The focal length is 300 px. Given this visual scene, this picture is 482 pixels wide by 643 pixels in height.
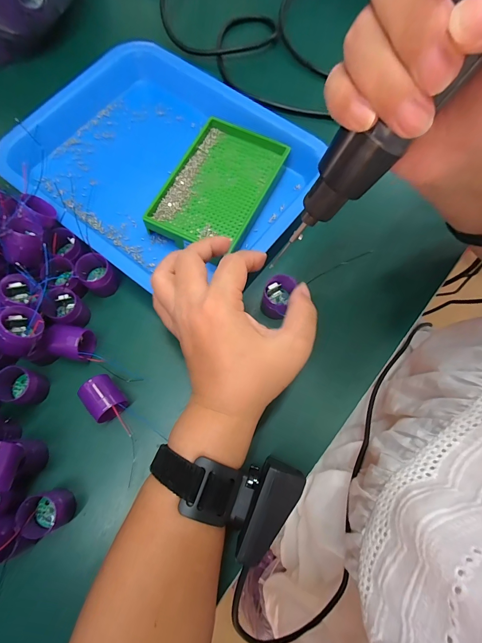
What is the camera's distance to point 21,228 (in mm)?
257

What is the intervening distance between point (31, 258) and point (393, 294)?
1.094 feet

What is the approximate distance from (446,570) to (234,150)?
14.46 inches

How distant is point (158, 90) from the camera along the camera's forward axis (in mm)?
377

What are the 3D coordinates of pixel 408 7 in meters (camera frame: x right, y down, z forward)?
(0.056, -0.106, 0.128)

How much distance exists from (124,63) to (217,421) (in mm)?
403

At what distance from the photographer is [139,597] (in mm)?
146

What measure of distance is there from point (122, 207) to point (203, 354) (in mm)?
212

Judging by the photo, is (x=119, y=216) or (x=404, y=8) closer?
(x=404, y=8)

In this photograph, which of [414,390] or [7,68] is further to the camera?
[7,68]

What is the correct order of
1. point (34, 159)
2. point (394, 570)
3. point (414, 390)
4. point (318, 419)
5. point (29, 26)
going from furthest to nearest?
point (29, 26) > point (34, 159) > point (414, 390) > point (318, 419) > point (394, 570)

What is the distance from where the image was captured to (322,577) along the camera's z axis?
30.5 centimetres

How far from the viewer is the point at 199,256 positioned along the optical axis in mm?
220

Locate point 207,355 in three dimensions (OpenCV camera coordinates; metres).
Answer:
(-0.023, 0.025, 0.194)

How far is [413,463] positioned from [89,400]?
0.782 feet

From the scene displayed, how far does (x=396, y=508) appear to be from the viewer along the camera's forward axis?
17.9cm

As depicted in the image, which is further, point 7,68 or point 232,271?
point 7,68

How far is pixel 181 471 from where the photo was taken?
0.569 feet

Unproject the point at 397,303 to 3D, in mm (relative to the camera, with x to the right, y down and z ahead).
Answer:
(144, -11, 304)

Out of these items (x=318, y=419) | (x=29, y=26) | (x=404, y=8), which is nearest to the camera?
(x=404, y=8)

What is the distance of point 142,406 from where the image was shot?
252mm

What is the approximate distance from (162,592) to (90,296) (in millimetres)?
244

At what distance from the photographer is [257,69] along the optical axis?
420 millimetres
